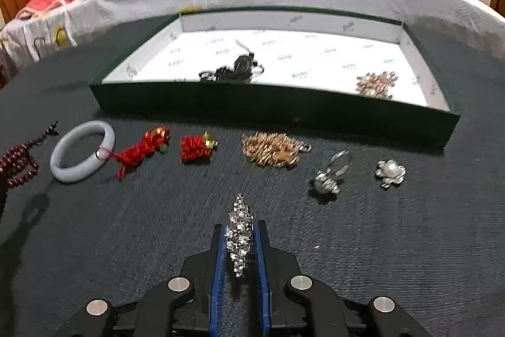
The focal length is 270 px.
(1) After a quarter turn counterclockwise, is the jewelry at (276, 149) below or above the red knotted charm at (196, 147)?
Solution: above
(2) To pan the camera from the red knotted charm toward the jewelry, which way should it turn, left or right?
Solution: right
